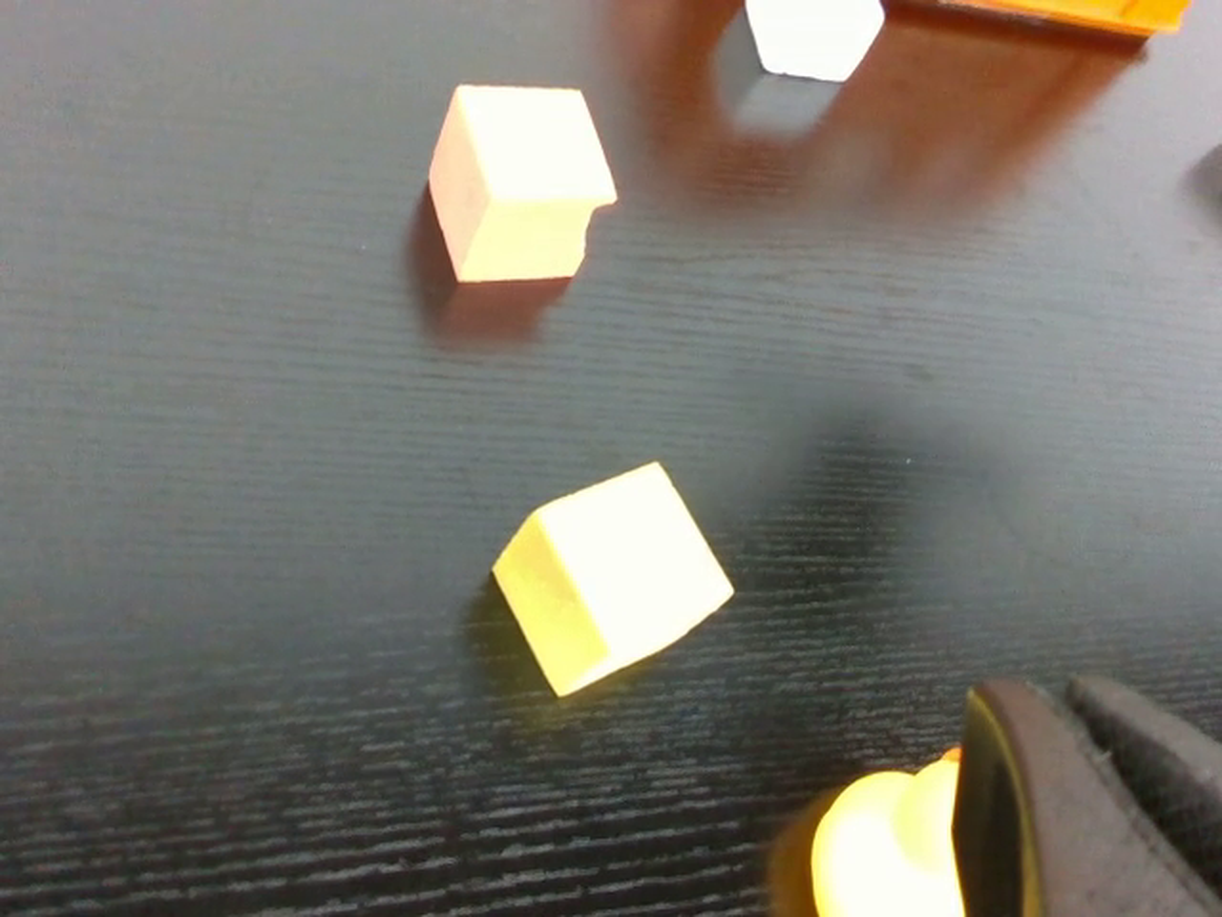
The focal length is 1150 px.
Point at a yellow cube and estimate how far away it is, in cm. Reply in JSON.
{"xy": [608, 572], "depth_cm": 25.6}
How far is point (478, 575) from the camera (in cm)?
28.5
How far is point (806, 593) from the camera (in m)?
0.317
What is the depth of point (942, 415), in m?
0.367
